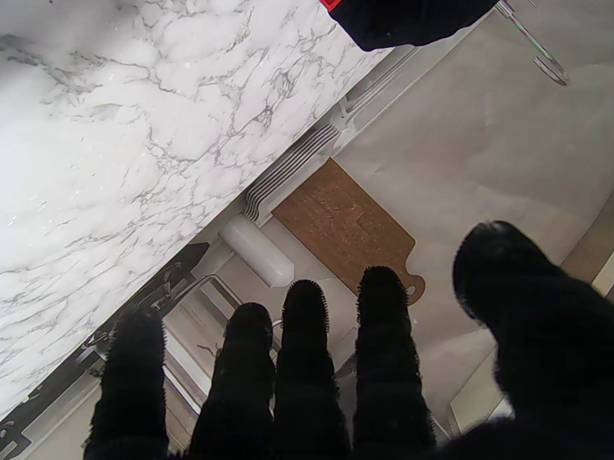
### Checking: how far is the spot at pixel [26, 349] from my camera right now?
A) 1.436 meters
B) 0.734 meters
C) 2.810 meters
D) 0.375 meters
D

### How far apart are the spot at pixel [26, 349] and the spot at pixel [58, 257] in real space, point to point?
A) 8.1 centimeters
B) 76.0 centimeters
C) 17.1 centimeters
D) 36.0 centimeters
C

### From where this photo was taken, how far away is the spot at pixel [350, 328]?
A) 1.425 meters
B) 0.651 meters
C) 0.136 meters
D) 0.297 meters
B

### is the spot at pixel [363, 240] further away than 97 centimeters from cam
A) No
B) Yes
A

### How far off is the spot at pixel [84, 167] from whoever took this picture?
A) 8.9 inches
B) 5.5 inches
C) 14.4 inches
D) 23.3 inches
A

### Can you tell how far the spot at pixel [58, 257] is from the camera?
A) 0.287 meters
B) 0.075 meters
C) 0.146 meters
A

